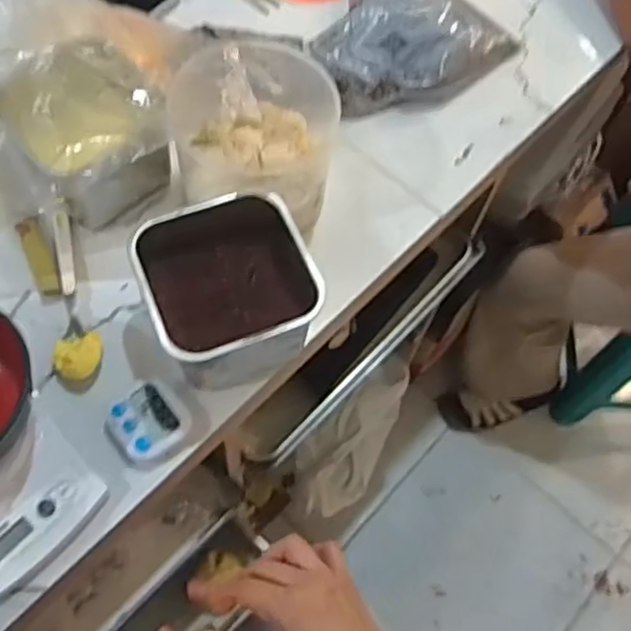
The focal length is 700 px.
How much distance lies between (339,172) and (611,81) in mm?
600

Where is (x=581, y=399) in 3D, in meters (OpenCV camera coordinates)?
(0.565, 0.177, 1.488)

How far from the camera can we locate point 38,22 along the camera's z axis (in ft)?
2.11

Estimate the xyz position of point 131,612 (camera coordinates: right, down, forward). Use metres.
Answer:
(-0.182, 0.293, 0.696)

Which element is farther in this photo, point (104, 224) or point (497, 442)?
point (497, 442)

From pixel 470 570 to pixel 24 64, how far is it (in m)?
1.21

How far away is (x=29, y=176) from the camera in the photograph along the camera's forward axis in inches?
26.97

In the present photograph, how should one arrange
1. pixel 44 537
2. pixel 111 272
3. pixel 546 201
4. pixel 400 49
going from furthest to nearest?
pixel 546 201, pixel 400 49, pixel 111 272, pixel 44 537

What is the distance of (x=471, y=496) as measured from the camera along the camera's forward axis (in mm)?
1453

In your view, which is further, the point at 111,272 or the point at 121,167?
the point at 111,272

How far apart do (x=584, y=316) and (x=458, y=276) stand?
28.3cm

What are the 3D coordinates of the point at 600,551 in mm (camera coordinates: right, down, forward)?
(567, 469, 1410)

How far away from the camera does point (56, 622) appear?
703 mm

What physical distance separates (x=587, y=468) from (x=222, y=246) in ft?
3.72

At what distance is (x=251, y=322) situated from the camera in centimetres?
59.8

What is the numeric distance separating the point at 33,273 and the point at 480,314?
2.933ft

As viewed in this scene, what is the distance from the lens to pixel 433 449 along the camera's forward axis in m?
1.48

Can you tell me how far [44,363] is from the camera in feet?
2.05

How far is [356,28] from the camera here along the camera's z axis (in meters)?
0.80

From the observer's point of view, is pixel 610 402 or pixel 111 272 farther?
pixel 610 402

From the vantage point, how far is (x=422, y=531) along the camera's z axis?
1411 mm

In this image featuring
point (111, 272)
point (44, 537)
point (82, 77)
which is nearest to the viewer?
point (44, 537)

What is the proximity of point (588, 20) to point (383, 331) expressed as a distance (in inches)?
18.68
